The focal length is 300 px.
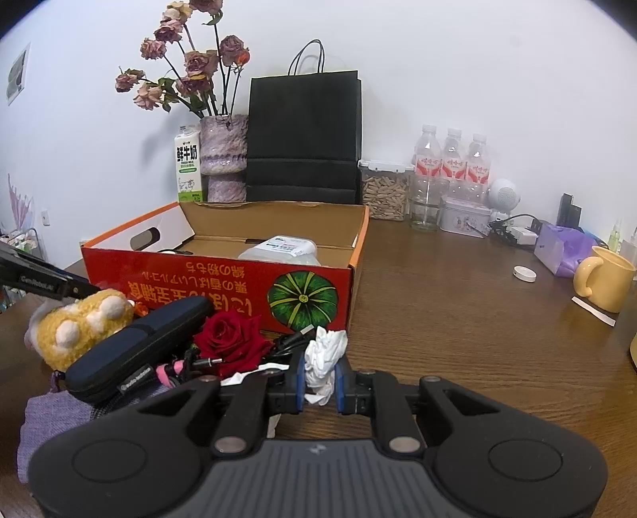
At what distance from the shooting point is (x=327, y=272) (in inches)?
8.89

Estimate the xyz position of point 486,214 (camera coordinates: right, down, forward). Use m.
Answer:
(0.350, -0.153, 0.538)

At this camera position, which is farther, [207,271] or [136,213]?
[136,213]

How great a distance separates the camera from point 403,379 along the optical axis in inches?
8.56

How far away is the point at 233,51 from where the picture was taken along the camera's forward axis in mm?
451

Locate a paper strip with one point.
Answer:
[593, 311]

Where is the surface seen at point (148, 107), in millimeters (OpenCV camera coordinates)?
(-393, -415, 506)

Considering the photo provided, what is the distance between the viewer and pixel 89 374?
0.140 meters

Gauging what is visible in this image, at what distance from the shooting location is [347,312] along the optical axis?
9.49 inches

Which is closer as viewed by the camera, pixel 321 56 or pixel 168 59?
pixel 321 56

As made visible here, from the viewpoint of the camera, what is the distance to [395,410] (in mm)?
72

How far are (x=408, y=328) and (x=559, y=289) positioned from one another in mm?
306

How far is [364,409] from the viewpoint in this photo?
9.1 cm

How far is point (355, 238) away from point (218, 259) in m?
0.252

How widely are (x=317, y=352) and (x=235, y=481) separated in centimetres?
8.3

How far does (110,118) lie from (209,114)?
1.887ft

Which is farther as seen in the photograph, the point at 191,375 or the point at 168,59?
the point at 168,59

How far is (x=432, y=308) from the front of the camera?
309mm
